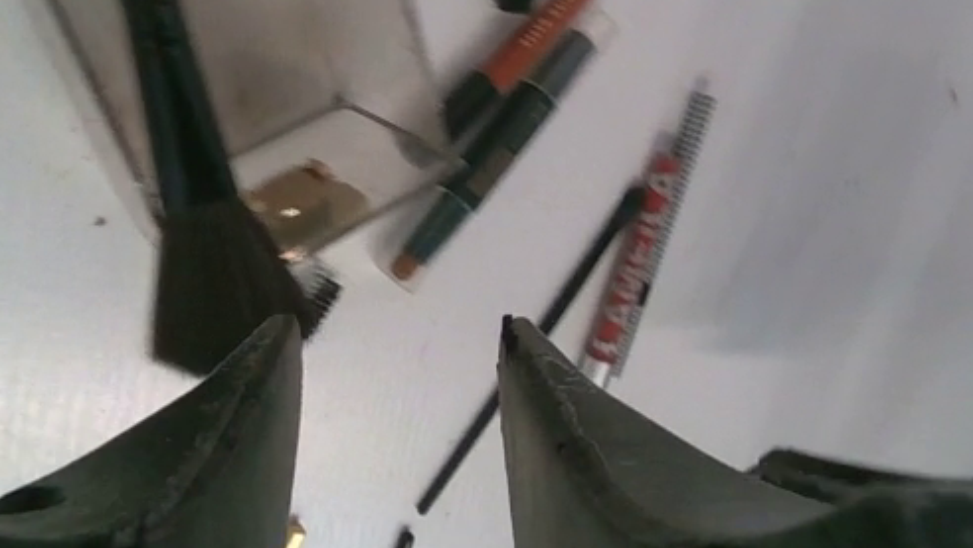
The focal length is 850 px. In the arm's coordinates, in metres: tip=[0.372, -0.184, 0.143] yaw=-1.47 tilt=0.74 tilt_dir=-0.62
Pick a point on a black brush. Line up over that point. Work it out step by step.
Black brush: at (226, 277)
Going straight down, the gripper lands at: (277, 239)
Offset right in the image ≈ -0.014 m
Offset up in the image ≈ -0.006 m
Image right, in the arm's axes = (cos(yaw), sin(yaw)) = (cos(-1.47), sin(-1.47)) = (0.101, -0.995)
Image up, in the arm's axes = (-sin(yaw), cos(yaw)) = (0.995, 0.101)
Move = offset right × image right + offset up × image up = -0.014 × (0.101, -0.995) + (-0.006) × (0.995, 0.101) = (-0.007, 0.013) m
Target = tip + move = (0.372, -0.184) + (-0.007, 0.013) = (0.365, -0.171) m
Length of the move = √((-0.007)² + 0.013²) = 0.015 m
Lined up to begin with (within 0.02 m)? 0.015 < 0.02, so yes
